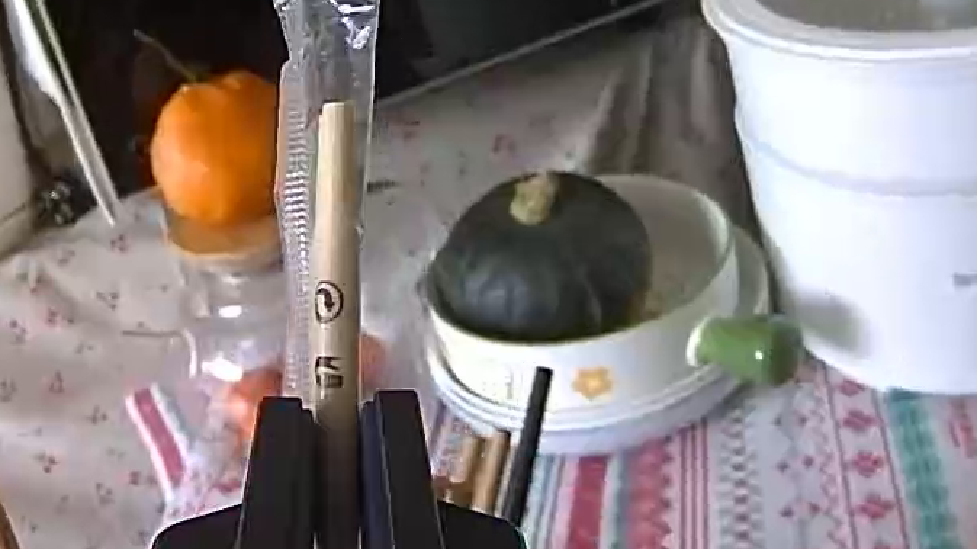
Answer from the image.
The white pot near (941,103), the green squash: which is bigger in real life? The white pot.
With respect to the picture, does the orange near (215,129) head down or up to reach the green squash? Down.
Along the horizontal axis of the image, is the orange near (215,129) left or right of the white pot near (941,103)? Left.
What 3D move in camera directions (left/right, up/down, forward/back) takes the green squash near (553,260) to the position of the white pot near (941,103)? Right 13.3 centimeters, up 6.8 centimeters, back 11.1 centimeters.
